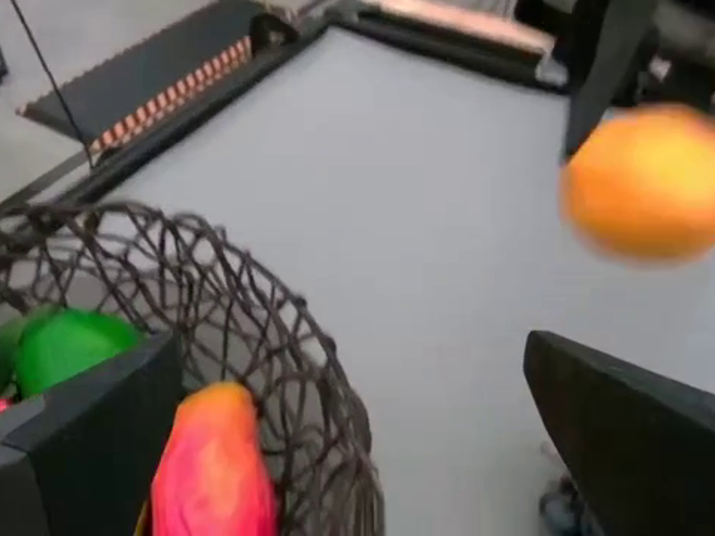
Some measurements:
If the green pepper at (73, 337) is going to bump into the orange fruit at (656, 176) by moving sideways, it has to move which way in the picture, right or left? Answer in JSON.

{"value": "right"}

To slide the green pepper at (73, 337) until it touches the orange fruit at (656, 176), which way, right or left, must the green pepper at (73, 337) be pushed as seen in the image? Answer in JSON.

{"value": "right"}

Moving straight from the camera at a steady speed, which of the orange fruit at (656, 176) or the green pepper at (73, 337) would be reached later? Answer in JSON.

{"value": "the green pepper"}

